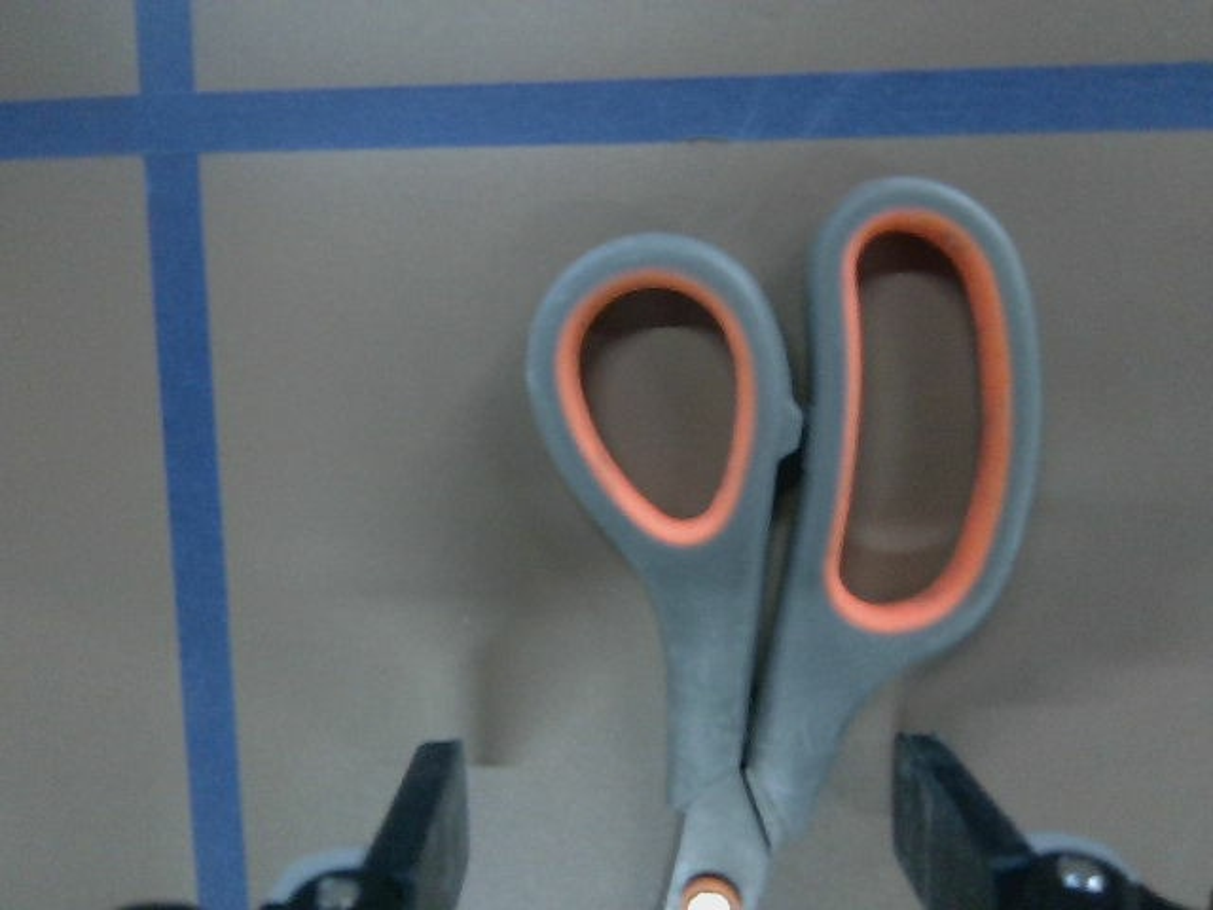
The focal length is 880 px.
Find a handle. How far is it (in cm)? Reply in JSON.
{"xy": [840, 643], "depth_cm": 14.1}
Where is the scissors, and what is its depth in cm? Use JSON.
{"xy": [751, 757], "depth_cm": 14.8}
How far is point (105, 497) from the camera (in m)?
0.159
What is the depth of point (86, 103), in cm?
15.1
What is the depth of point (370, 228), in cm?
14.9
